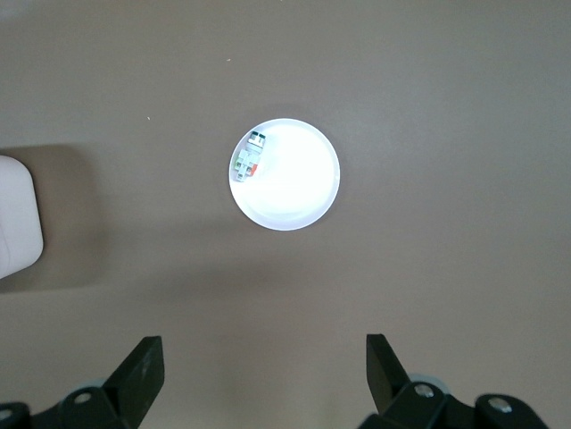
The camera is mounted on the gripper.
Query: What's the z-distance of the surface at (x=219, y=370) from the camera (centimetres)? Tell me briefly.
Result: Estimated at 63.7 cm.
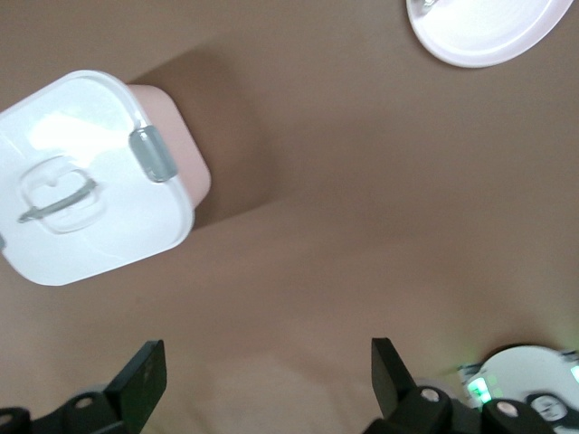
Query: What's the z-distance of the surface at (x=394, y=233) from the camera (centimetres)? Tell me briefly.
Result: Estimated at 56.2 cm.
